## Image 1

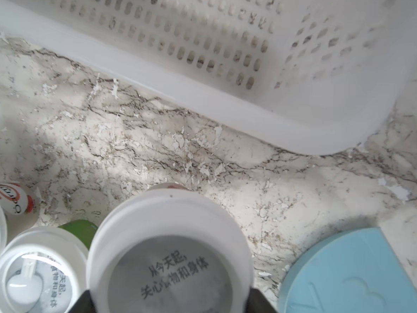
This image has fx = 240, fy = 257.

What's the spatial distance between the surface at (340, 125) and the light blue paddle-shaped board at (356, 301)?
19.8 cm.
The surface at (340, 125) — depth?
13.3 cm.
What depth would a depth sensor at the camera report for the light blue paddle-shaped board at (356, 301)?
24.9 cm.
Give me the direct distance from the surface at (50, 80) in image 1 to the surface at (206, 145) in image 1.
15.9 cm.
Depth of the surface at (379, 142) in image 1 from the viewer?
25.0 cm.
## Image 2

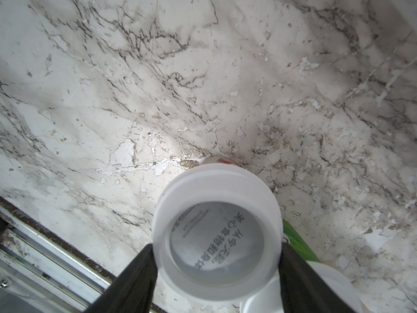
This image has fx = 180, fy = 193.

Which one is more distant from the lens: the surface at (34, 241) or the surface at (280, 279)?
The surface at (34, 241).
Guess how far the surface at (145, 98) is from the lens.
14.8 cm.
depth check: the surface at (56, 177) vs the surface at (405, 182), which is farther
The surface at (56, 177).
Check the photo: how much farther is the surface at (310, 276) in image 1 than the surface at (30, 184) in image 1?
3.6 cm.
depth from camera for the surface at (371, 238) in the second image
16.4 cm.
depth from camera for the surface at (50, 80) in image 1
20.6 cm.
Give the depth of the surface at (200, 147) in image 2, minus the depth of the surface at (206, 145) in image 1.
-7.3 cm.
